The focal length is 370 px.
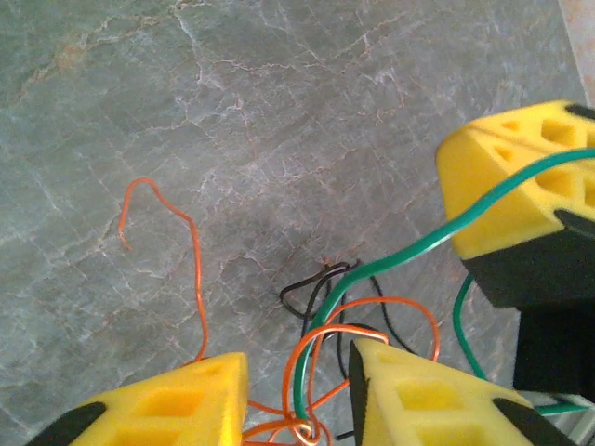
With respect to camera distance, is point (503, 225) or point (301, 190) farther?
point (301, 190)

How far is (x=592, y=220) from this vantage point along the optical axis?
0.10 m

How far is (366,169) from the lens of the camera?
0.834 ft

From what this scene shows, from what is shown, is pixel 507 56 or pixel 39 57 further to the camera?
pixel 507 56

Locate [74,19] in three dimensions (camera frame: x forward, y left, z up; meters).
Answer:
(0.172, 0.104, 0.098)

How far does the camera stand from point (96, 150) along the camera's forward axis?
17.0 centimetres

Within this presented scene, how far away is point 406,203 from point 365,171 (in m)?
0.04

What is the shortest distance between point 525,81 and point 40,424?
0.48m

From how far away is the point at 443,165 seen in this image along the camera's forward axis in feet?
0.39

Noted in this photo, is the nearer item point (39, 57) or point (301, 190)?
point (39, 57)

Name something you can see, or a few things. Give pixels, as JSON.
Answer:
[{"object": "cables", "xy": [321, 321]}, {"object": "black strand", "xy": [311, 280]}]

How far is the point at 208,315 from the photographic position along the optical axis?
0.19 meters

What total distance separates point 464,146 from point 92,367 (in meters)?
0.17

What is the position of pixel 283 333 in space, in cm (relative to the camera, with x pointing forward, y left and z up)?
(20.6, 0.6, -6.2)

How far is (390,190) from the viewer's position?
0.26 metres

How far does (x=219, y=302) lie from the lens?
191 mm

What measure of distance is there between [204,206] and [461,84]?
26.5 centimetres

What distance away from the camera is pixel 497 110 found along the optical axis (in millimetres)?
350
